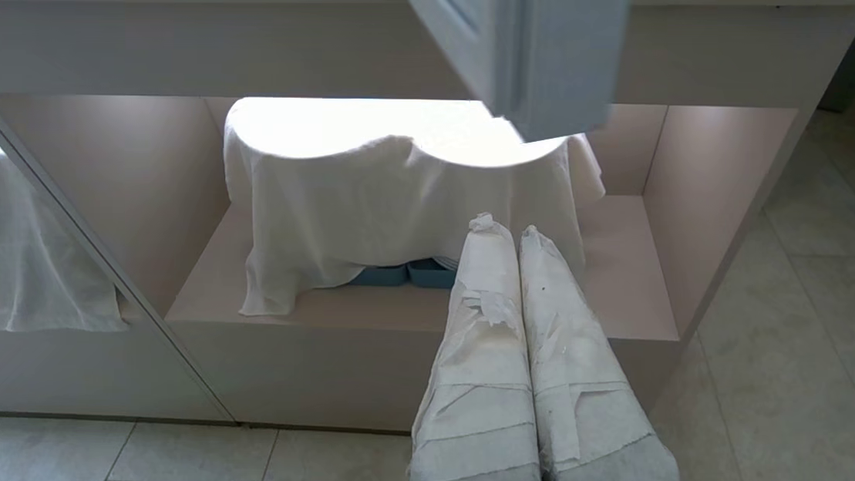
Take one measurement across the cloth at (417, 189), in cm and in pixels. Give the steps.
True size: about 51.8 cm
Opposite edges: (248, 208), (599, 169)
Size in the image = sqrt((599 - 248)^2 + (208 - 169)^2) = 353 px
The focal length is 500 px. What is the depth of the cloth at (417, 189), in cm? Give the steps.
Distance from the camera = focal length * true size / size in the image = 500 * 51.8 / 353 = 73.4 cm
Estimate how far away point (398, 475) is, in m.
1.028
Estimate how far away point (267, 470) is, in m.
1.040
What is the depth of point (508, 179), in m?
0.651
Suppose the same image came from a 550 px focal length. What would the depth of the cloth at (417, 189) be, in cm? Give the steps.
Distance from the camera = focal length * true size / size in the image = 550 * 51.8 / 353 = 80.7 cm
